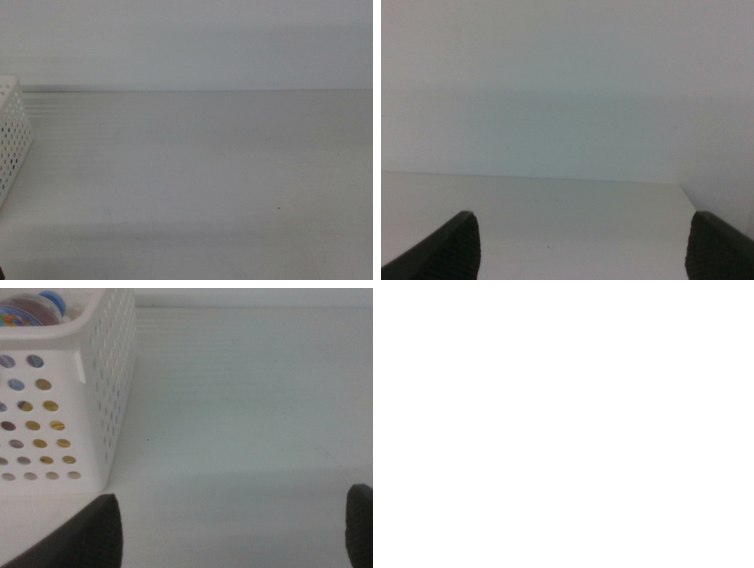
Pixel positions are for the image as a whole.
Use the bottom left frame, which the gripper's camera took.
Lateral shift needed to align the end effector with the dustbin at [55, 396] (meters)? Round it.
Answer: Left by 0.11 m.
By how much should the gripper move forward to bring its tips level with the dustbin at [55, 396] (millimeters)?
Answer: 117 mm.
